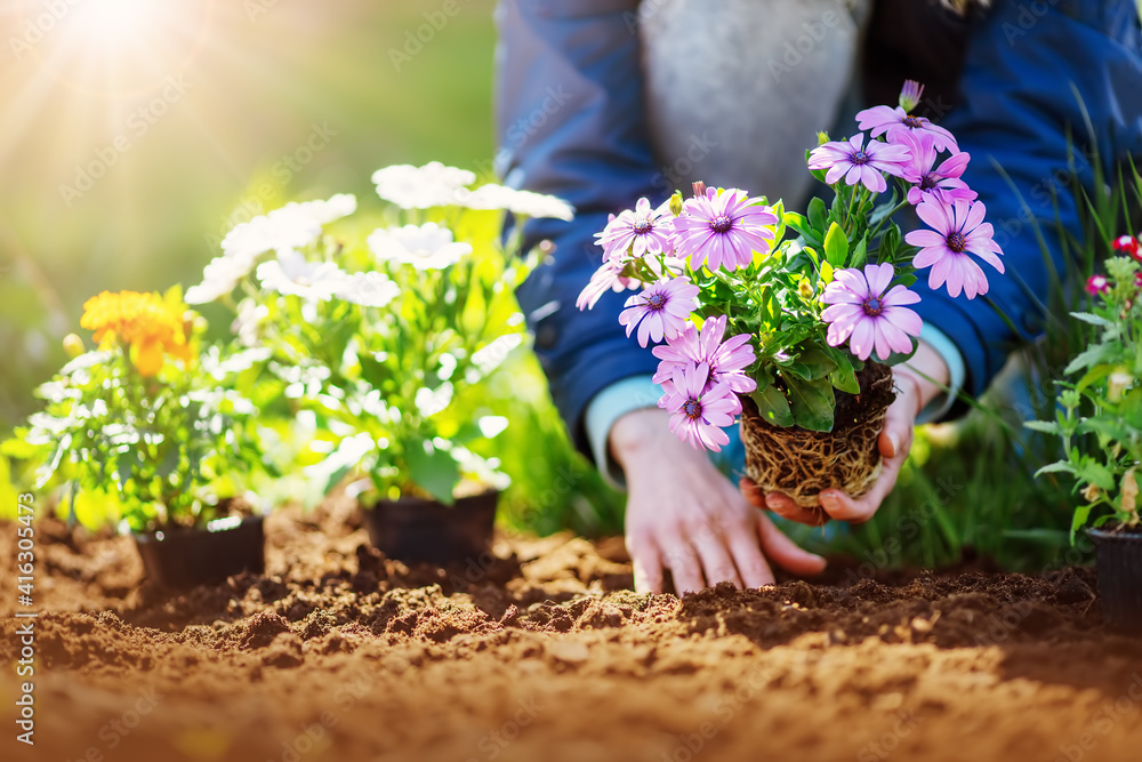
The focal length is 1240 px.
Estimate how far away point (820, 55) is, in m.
1.061
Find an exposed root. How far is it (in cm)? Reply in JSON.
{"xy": [821, 450], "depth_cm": 75.0}
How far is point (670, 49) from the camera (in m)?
1.079
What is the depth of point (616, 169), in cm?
104.1
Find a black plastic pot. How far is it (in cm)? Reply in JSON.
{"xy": [433, 529], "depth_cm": 95.7}
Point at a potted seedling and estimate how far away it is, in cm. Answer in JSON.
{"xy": [798, 298], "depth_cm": 70.9}
